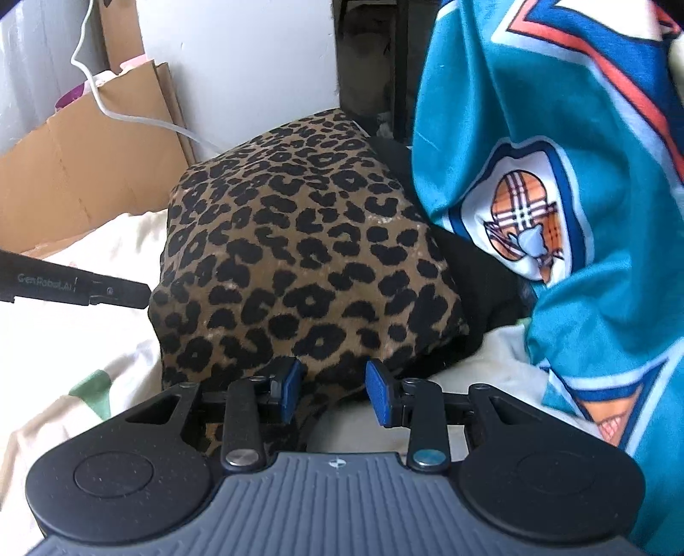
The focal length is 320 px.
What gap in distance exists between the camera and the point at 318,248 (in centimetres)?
20.0

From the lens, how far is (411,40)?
1.318 ft

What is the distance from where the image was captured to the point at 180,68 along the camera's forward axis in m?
0.28

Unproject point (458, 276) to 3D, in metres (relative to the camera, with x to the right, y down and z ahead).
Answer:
(0.082, -0.012, 0.214)

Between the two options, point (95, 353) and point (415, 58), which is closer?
point (95, 353)

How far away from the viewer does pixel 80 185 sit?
348mm

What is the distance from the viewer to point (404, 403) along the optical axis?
8.7 centimetres

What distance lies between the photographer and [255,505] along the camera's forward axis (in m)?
0.04

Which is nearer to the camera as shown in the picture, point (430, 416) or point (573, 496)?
point (573, 496)

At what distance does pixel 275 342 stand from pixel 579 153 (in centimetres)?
21.4

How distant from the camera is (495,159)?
21.0 cm

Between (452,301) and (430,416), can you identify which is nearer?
(430,416)

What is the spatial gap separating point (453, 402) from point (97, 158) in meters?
0.51

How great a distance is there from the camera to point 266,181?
23.1 cm

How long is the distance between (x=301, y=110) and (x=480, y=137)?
245 mm

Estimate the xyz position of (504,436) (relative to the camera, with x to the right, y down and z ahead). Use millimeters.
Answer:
(38, 33, 61)

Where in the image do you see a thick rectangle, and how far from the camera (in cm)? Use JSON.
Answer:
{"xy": [299, 256], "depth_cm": 19.5}

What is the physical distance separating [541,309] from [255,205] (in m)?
0.23
